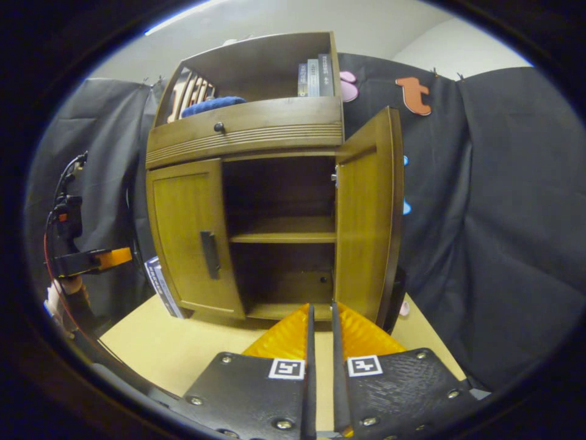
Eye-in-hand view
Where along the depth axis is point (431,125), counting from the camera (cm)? That's 65 centimetres.
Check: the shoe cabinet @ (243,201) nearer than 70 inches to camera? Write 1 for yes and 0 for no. 1
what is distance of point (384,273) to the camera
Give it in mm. The camera is 142 millimetres from point (384,273).
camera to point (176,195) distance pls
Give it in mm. Its depth is about 443 millimetres.
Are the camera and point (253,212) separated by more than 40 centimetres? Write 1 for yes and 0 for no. 1
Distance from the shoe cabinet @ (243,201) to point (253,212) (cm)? Estimated: 6 centimetres.
